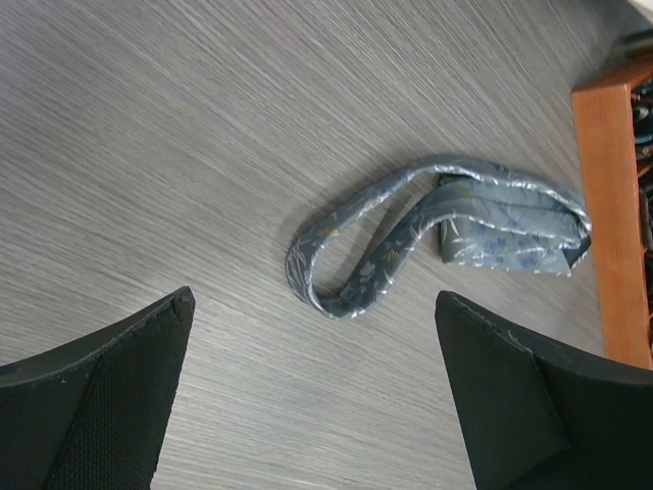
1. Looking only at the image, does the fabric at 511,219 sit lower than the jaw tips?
no
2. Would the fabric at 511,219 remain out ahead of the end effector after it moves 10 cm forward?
yes
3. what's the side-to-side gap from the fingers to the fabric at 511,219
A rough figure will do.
right: 6 in
